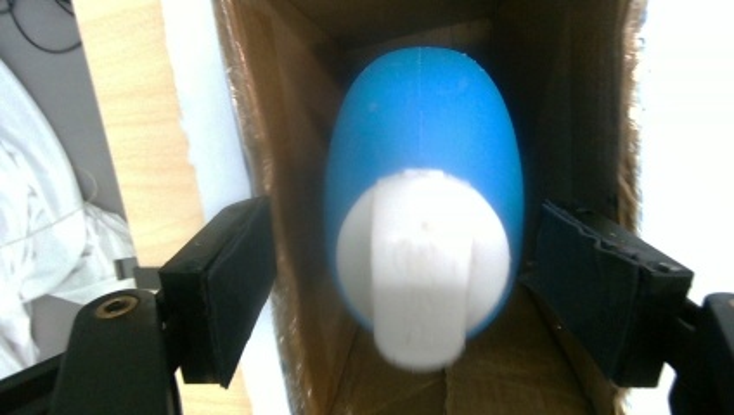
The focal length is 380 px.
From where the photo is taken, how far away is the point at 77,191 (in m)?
1.046

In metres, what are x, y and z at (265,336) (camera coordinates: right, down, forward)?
(-0.082, 0.104, 0.304)

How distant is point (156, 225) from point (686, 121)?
1.287 feet

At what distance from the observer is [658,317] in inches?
2.49

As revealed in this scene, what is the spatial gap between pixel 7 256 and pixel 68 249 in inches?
7.26

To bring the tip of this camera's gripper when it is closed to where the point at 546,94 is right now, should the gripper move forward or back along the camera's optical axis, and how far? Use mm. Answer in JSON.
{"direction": "forward", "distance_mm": 23}

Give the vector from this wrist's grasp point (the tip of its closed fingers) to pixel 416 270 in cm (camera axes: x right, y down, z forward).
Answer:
(-0.1, 0.4, -4.6)

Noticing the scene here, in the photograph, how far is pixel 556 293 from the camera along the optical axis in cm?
8.5

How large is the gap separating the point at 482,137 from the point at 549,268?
3.5cm

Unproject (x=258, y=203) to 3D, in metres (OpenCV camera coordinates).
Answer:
(-0.026, -0.001, 0.090)

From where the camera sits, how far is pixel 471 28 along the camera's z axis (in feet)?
0.756

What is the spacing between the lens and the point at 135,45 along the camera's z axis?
0.290 m

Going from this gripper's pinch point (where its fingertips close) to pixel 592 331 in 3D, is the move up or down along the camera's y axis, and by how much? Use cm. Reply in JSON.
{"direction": "down", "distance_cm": 1.7}

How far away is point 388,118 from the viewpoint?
0.298 feet

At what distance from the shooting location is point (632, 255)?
0.217 feet

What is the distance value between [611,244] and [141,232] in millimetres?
352

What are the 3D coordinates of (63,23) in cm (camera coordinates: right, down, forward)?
(-80.4, -48.9, 98.6)

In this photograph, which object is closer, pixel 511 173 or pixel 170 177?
pixel 511 173

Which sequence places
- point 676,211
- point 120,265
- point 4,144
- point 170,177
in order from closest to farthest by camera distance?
1. point 676,211
2. point 170,177
3. point 120,265
4. point 4,144

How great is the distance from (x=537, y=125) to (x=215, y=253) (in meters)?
0.130

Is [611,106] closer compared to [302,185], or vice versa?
[611,106]

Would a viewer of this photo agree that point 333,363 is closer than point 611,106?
No

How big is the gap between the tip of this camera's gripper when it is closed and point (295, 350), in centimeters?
4.9

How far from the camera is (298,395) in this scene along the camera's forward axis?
0.118m

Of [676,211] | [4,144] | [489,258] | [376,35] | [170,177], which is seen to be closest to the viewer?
[489,258]

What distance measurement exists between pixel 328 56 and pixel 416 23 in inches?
2.51

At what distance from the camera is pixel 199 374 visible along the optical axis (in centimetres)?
7.1
